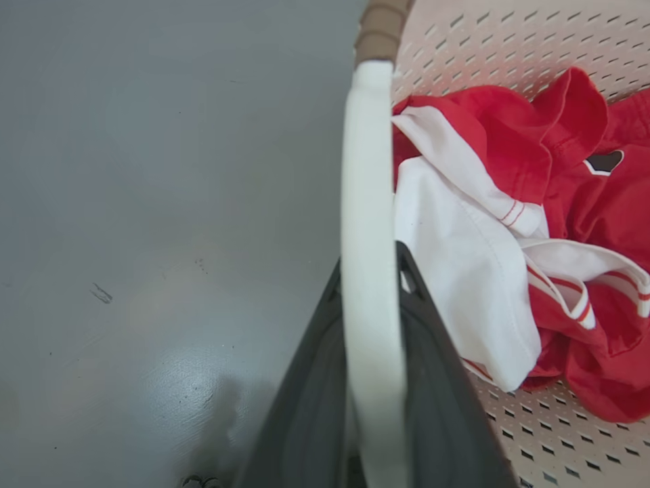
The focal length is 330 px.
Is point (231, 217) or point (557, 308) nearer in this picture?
point (557, 308)

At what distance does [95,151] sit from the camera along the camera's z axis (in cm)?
28.1

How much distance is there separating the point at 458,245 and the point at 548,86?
10.6 cm

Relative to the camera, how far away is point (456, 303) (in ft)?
0.455

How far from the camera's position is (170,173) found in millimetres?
275

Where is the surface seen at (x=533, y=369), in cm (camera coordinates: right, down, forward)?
(10.9, 6.6, 16.3)

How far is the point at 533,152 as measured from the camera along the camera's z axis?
143 mm

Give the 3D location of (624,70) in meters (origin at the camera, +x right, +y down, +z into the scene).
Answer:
(0.162, -0.094, 0.155)

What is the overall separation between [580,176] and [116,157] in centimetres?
32.7

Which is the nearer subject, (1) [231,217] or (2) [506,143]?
(2) [506,143]

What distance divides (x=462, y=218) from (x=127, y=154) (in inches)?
10.38

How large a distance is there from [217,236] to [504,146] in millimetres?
217

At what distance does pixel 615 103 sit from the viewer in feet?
0.572

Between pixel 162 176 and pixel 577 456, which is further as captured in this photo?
pixel 162 176

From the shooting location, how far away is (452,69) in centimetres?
13.9

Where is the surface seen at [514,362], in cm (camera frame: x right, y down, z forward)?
(8.2, 5.2, 13.6)

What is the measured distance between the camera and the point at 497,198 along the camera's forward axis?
135mm

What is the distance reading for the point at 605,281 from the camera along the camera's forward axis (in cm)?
13.1

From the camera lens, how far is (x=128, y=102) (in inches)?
10.90

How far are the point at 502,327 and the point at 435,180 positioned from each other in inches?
2.70

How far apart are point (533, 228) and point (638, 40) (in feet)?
0.350
